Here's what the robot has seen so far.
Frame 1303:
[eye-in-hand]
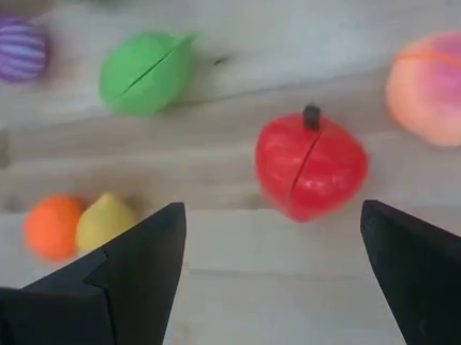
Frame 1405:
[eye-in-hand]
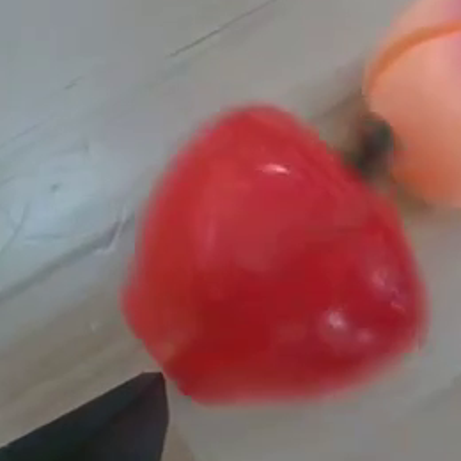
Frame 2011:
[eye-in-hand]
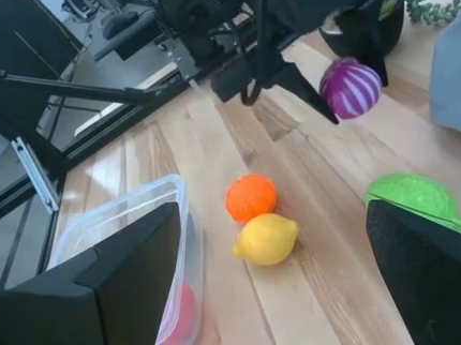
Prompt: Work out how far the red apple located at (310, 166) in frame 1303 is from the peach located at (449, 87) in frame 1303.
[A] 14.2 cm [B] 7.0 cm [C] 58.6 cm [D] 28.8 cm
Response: [B] 7.0 cm

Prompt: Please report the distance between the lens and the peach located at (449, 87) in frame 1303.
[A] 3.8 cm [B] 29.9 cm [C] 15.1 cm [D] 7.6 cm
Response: [C] 15.1 cm

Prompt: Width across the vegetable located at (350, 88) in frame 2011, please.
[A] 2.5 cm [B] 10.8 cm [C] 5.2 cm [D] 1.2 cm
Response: [C] 5.2 cm

